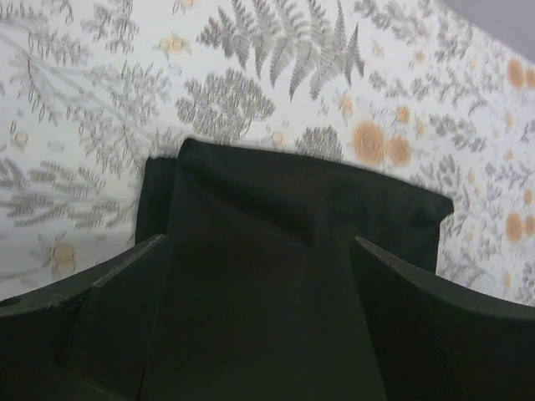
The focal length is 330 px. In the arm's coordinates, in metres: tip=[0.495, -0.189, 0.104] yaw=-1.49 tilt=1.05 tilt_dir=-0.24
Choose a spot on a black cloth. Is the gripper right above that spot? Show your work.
Black cloth: pixel (261, 322)
Going straight down, the gripper lands at: (205, 240)
Error right in the picture ~ 0.042 m
Error up in the picture ~ -0.057 m
Picture right, in the arm's axes = (cos(yaw), sin(yaw)) = (cos(-1.49), sin(-1.49)) = (0.081, -0.997)
Picture up, in the arm's axes = (-sin(yaw), cos(yaw)) = (0.997, 0.081)
Move = error right * picture right + error up * picture up = 0.042 * (0.081, -0.997) + (-0.057) * (0.997, 0.081) = (-0.053, -0.046) m
Target = tip + move = (0.495, -0.189) + (-0.053, -0.046) = (0.442, -0.235) m
Length of the move = sqrt((-0.053)**2 + (-0.046)**2) = 0.070 m
Lined up (within 0.02 m)? 0.070 >= 0.02, so no
